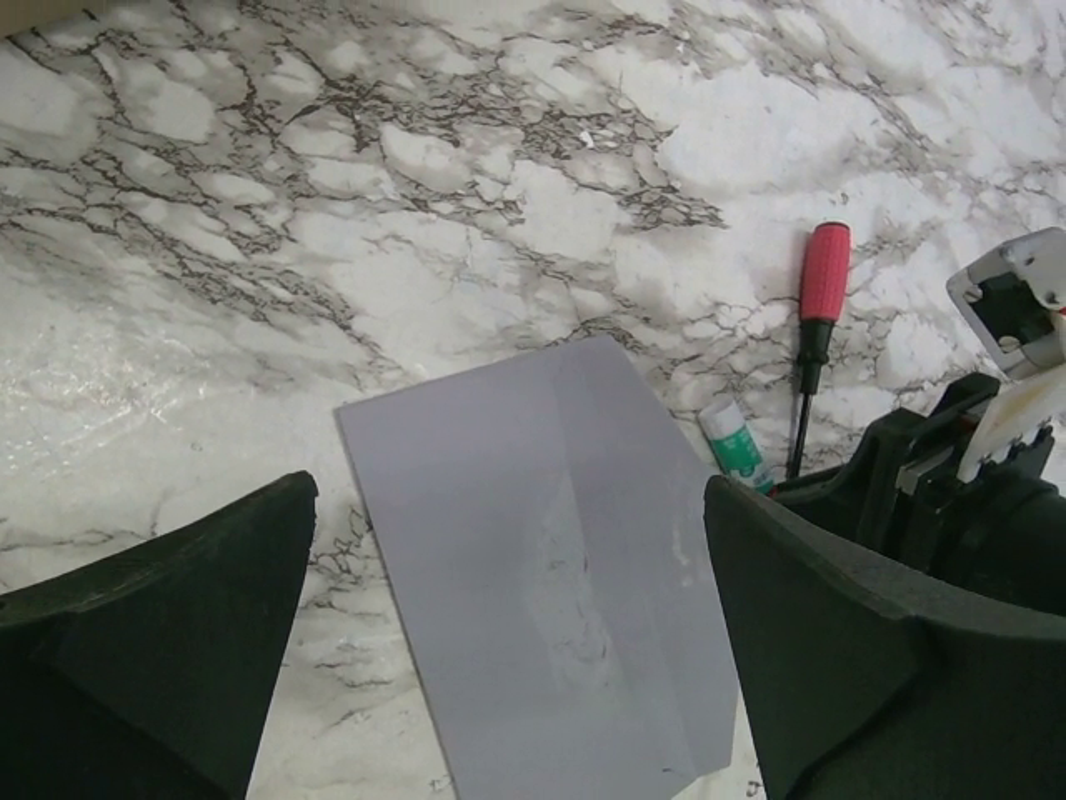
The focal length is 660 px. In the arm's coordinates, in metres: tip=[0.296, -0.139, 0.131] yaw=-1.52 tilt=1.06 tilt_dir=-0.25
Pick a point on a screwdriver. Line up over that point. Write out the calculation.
Screwdriver: at (823, 282)
Where the gripper would land: (376, 488)
Offset right in the picture: about 0.237 m
Offset up in the picture: about 0.112 m
Picture right, in the arm's axes = (cos(yaw), sin(yaw)) = (cos(-1.52), sin(-1.52)) = (0.051, -0.999)
Picture up, in the arm's axes = (-sin(yaw), cos(yaw)) = (0.999, 0.051)
Move = offset right * picture right + offset up * picture up = 0.237 * (0.051, -0.999) + 0.112 * (0.999, 0.051) = (0.124, -0.231) m
Goal = tip + move = (0.296, -0.139) + (0.124, -0.231) = (0.420, -0.370) m
Length of the move = sqrt(0.124^2 + (-0.231)^2) = 0.262 m
Lined up to begin with (within 0.02 m)? 0.262 >= 0.02, so no
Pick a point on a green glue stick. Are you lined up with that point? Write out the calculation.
Green glue stick: at (723, 424)
Where the gripper would land: (376, 488)
Offset right in the picture: about 0.167 m
Offset up in the picture: about 0.032 m
Picture right, in the arm's axes = (cos(yaw), sin(yaw)) = (cos(-1.52), sin(-1.52)) = (0.051, -0.999)
Picture up, in the arm's axes = (-sin(yaw), cos(yaw)) = (0.999, 0.051)
Move = offset right * picture right + offset up * picture up = 0.167 * (0.051, -0.999) + 0.032 * (0.999, 0.051) = (0.040, -0.165) m
Goal = tip + move = (0.296, -0.139) + (0.040, -0.165) = (0.336, -0.304) m
Length of the move = sqrt(0.040^2 + (-0.165)^2) = 0.170 m
Lined up (within 0.02 m)? 0.170 >= 0.02, so no
